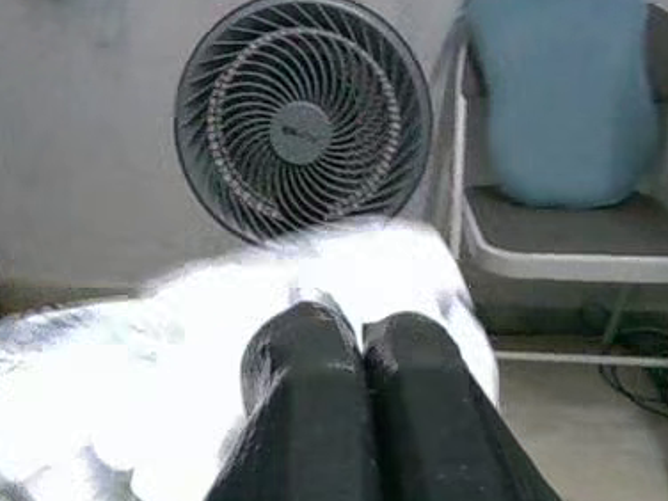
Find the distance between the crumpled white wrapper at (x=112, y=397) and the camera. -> Roughly 11.6 cm from the viewpoint.
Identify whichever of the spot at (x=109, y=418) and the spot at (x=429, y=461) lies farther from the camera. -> The spot at (x=109, y=418) sits farther back.
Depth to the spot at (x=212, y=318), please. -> Its depth is about 12.1 cm.
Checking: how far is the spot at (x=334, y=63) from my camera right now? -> Around 71.4 cm.
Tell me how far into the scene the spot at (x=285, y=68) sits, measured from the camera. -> The spot at (x=285, y=68) sits about 71.0 cm away.
